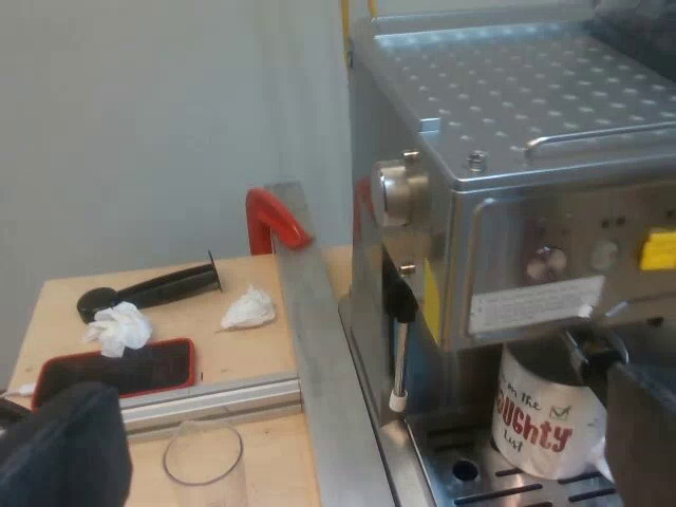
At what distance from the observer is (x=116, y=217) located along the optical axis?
1072 millimetres

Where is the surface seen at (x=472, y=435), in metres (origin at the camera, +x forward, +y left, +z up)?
(0.499, -0.098, -0.129)

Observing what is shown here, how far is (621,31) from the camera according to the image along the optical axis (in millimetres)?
411

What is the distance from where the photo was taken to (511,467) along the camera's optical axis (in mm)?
475

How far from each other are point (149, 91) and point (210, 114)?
94 millimetres

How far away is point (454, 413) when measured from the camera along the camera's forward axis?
1.697 ft

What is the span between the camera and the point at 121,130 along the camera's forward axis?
0.995m

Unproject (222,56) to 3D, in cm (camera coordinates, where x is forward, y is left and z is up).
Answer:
(95.5, 18.4, 31.7)

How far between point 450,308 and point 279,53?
75.0 centimetres

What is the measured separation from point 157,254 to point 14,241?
0.744 feet

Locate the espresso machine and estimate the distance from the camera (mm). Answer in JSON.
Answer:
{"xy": [507, 128], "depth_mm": 320}

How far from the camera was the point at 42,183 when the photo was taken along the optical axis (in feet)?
3.354

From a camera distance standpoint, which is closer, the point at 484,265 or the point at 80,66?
the point at 484,265

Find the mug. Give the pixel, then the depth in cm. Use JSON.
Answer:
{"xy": [540, 415], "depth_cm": 43.2}

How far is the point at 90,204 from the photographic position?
105.2 cm

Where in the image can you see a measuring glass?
(201,466)

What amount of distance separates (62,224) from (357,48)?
78.9 centimetres

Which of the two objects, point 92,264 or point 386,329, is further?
point 92,264

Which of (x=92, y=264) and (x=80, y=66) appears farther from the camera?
(x=92, y=264)

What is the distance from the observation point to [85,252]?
3.606 ft
